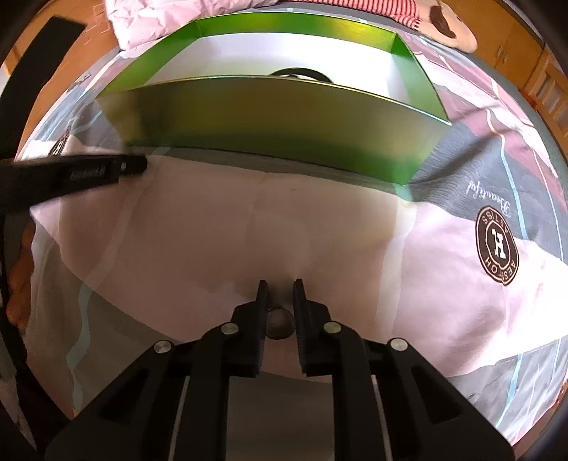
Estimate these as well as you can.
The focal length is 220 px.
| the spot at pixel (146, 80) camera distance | 17 centimeters |
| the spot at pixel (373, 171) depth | 15 centimeters |
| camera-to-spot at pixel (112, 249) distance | 14 centimeters |
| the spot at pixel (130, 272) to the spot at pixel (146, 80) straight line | 21 centimeters |
